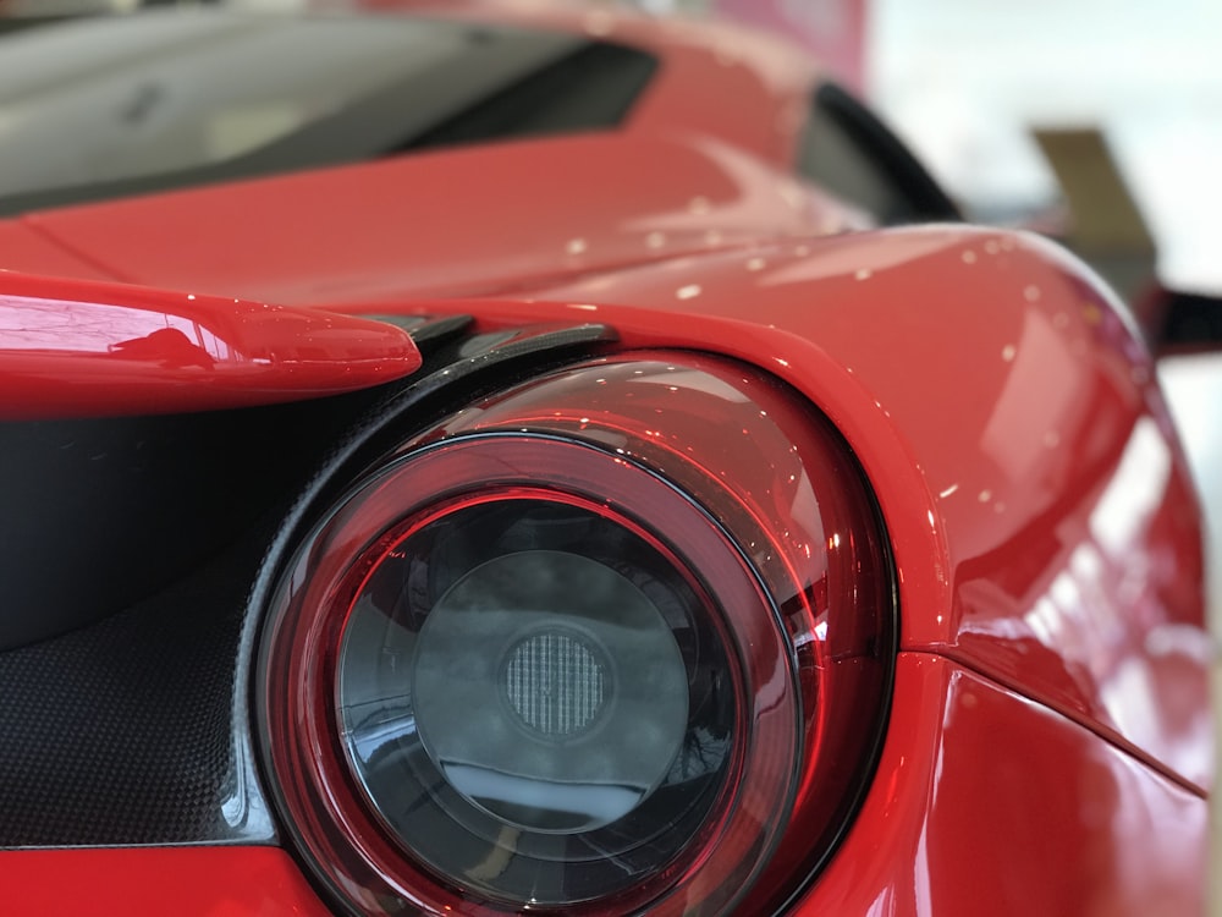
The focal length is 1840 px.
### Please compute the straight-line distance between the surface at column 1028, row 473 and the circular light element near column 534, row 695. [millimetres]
~183 millimeters

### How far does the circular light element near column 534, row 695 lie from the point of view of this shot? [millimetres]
~564 millimeters

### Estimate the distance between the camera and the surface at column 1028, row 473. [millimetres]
~613 millimeters

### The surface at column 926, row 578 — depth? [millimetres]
~557 millimeters

